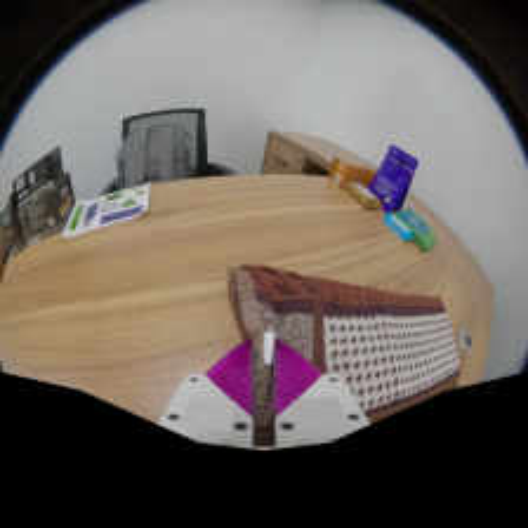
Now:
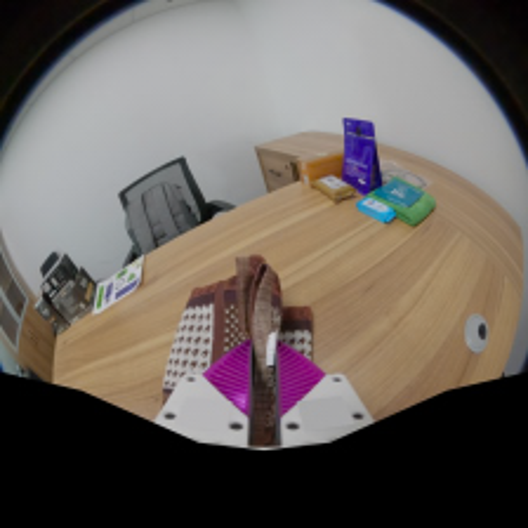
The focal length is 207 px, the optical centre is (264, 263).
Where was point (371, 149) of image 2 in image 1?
[407, 179]
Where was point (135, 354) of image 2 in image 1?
[136, 306]
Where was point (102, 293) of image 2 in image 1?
[80, 213]
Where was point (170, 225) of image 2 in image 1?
[168, 169]
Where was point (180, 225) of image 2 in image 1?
[177, 173]
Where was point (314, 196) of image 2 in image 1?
[341, 195]
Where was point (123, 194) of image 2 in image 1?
[128, 122]
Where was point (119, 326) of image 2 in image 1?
[104, 259]
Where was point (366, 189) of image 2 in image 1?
[388, 208]
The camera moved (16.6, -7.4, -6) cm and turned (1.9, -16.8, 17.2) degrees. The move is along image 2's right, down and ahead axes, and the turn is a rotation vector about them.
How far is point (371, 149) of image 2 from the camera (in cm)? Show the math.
In image 1: (407, 179)
Lens distortion: too large to triangulate
Depth ≈ 37.5 cm
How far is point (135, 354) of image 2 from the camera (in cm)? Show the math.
In image 1: (136, 306)
Lens distortion: too large to triangulate
Depth ≈ 28.3 cm
